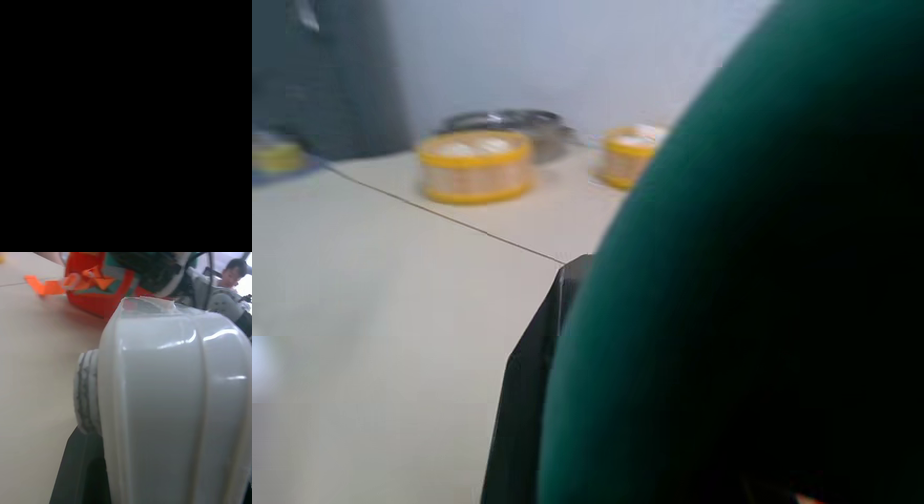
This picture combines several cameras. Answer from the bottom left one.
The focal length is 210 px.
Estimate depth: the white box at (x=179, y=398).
5.1 centimeters.
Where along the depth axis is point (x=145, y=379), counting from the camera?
5.2 centimeters.
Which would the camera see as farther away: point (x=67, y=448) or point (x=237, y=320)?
Point (x=237, y=320).
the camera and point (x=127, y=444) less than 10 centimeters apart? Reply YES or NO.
YES.
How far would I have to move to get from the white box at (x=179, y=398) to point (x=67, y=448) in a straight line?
3.8 centimeters.
